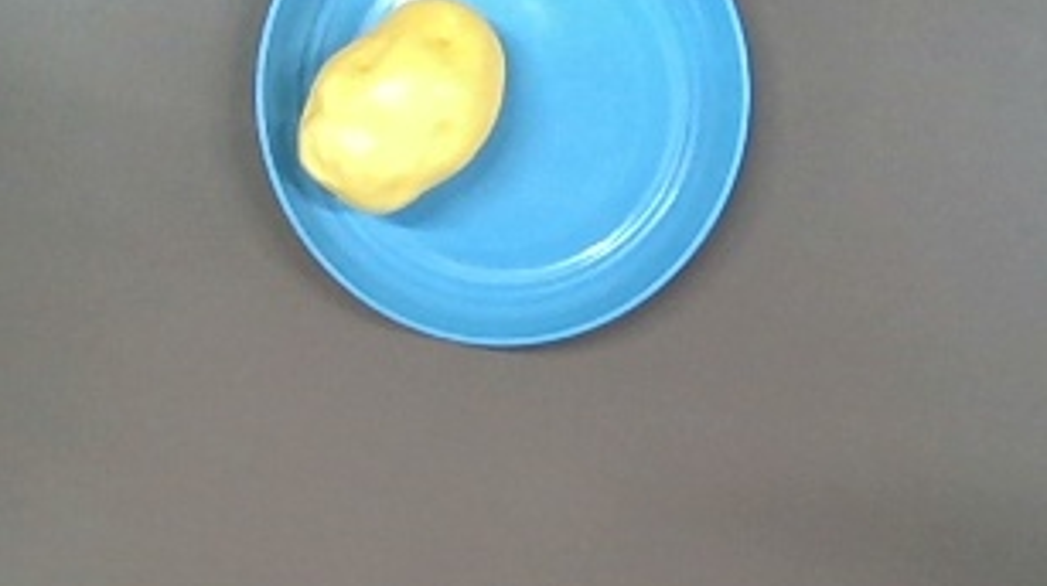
Which of the potato or the plate at (595, 233) would be the wrong answer to 'which is bigger in real life?'

the potato

Would a sticker reading 'bigger of the pair' be misplaced if it went on the potato rather than the plate at (595, 233)?

yes

